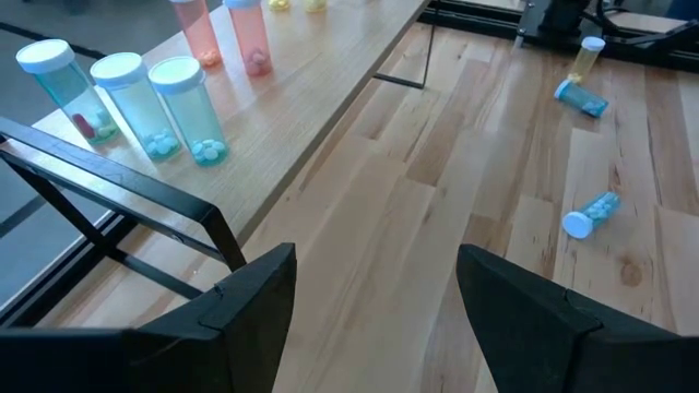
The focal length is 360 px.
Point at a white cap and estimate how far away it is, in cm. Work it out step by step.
Position in the image: (176, 75)
Edges: (152, 84), (199, 66)
Size in the image = sqrt((199 - 152)^2 + (84 - 66)^2) = 50 px
Real size ≈ 2.7 cm
Depth = focal length * real size / size in the image = 360 * 2.7 / 50 = 19.4 cm
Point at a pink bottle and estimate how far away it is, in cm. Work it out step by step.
Position in the image: (248, 25)
Edges: (237, 39), (265, 33)
Size in the image = sqrt((265 - 237)^2 + (39 - 33)^2) = 29 px
Real size ≈ 2.2 cm
Depth = focal length * real size / size in the image = 360 * 2.2 / 29 = 27.3 cm
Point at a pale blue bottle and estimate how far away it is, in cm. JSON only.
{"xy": [583, 219], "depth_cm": 33.8}
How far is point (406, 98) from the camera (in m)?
0.506
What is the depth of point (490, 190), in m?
0.394
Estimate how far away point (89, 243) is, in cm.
34.1
